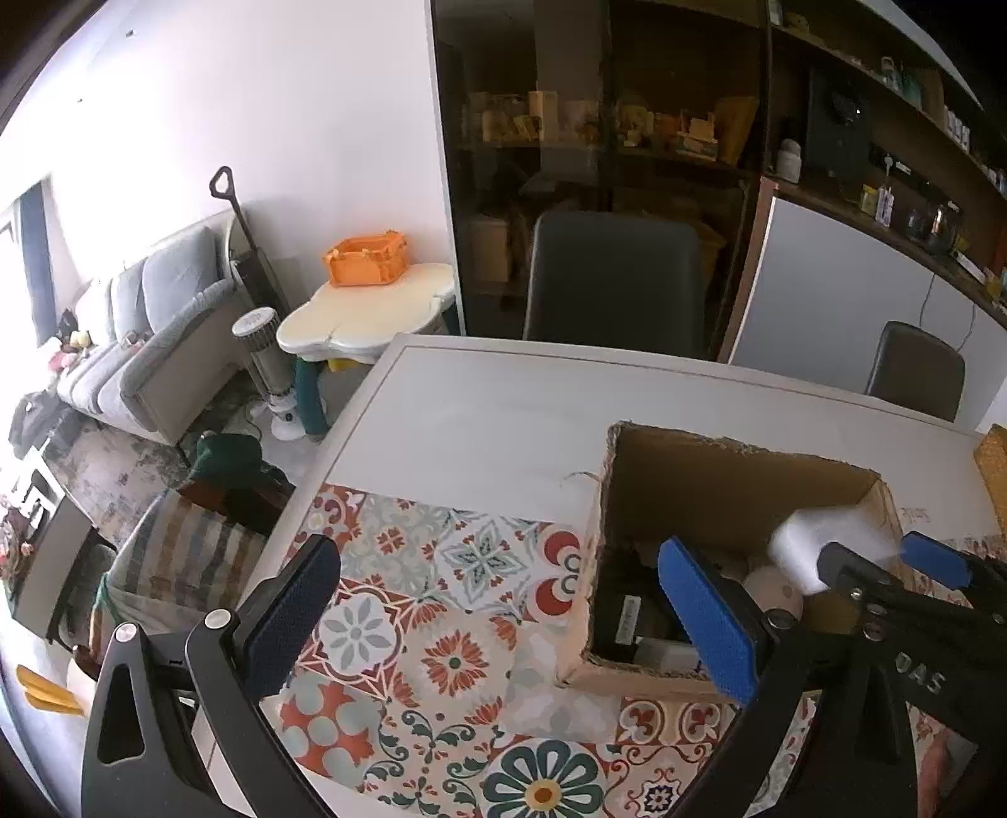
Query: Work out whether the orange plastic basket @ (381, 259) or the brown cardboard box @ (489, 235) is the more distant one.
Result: the orange plastic basket
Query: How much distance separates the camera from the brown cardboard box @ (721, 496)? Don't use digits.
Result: twenty-five centimetres
